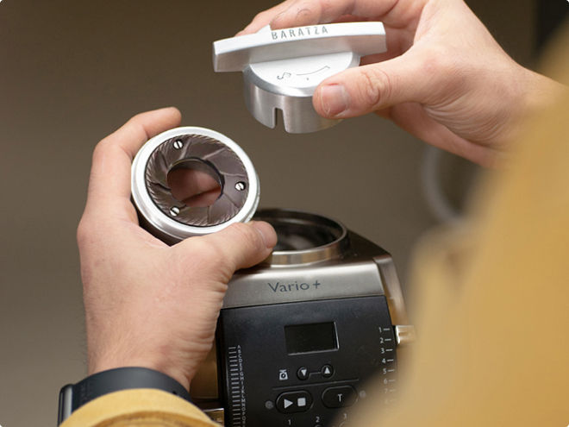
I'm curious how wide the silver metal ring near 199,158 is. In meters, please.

Around 0.065 m, I'd say.

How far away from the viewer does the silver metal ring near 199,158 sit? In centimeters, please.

The camera is 52.5 cm from the silver metal ring near 199,158.

